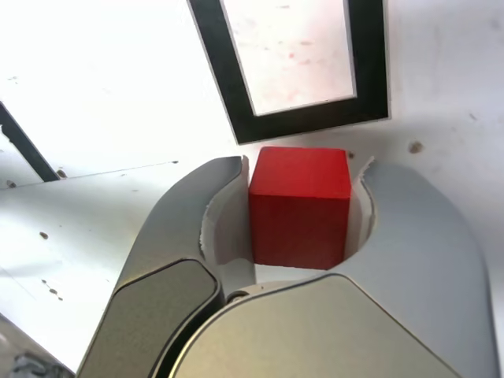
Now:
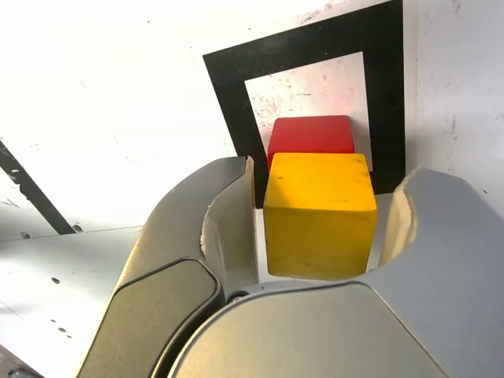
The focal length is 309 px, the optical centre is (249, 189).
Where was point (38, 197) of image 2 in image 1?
[20, 139]
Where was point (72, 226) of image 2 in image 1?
[56, 172]
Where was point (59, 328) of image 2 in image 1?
[50, 290]
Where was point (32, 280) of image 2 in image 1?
[21, 236]
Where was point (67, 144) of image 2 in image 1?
[45, 76]
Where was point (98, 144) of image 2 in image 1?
[76, 74]
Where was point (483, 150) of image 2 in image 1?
[473, 64]
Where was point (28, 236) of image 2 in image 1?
[14, 185]
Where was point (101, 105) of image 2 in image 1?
[77, 28]
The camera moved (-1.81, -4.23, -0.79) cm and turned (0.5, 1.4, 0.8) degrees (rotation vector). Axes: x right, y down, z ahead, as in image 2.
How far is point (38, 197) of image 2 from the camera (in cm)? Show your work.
Match in image 1: (20, 139)
Lens distortion: small
Corrected for the turn = (20, 139) rotated by (-0.5, -1.4, -0.8) degrees = (8, 144)
Shift in y = 144 - 197 = -53 px
Pixels from centre = 144 - 189 = -45 px
Depth = (focal length · move down - pixels from centre · move ahead) / shift = (309 · (-4.23) - (-45) · (-0.79)) / (-53) = (-1307.07 - 35.55) / (-53) = -1342.62 / (-53) = 25.3 cm
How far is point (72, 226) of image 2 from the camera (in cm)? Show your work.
Match in image 1: (56, 172)
Lens distortion: small
Corrected for the turn = (56, 172) rotated by (-0.5, -1.4, -0.8) degrees = (45, 177)
Shift in y = 177 - 226 = -49 px
Pixels from centre = 177 - 189 = -12 px
Depth = (focal length · move down - pixels from centre · move ahead) / shift = (309 · (-4.23) - (-12) · (-0.79)) / (-49) = (-1307.07 - 9.48) / (-49) = -1316.55 / (-49) = 26.9 cm
